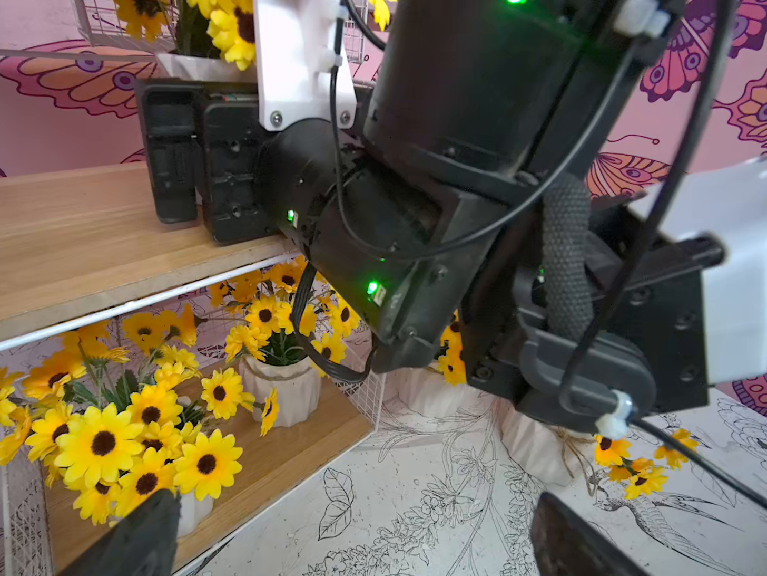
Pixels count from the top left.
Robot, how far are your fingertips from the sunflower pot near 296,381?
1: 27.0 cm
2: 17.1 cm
1

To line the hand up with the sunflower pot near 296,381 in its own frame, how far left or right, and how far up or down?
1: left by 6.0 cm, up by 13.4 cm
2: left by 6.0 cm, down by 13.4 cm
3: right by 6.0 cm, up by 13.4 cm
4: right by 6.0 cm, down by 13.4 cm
2

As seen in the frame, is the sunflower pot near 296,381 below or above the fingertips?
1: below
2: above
2

